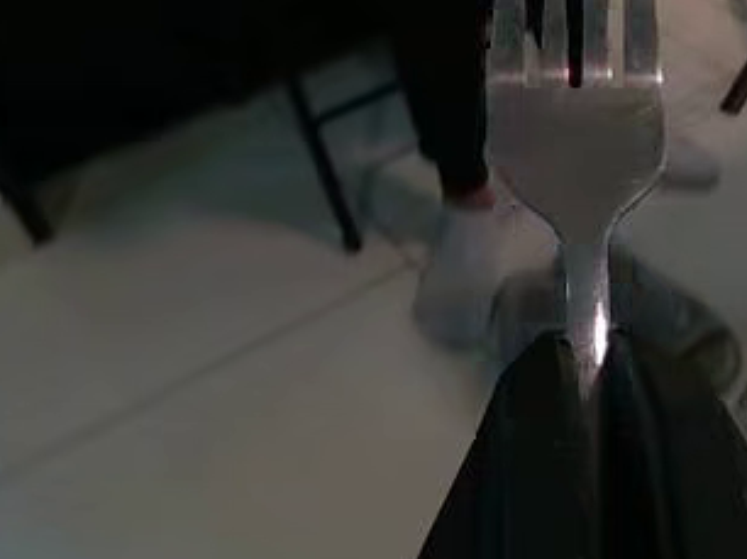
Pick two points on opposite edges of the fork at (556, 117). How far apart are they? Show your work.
True size ≈ 2.2 cm
Endpoints: (490, 120), (663, 114)
Size in the image = √((663 - 490)² + (120 - 114)²) = 173 px
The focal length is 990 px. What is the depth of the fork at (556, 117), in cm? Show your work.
Depth = focal length · true size / size in the image = 990 · 2.2 / 173 = 12.6 cm
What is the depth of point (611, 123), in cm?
12.5
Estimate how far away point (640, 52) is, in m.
0.133
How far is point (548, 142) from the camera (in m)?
0.124
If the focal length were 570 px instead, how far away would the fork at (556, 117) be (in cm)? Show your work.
Depth = focal length · true size / size in the image = 570 · 2.2 / 173 = 7.2 cm
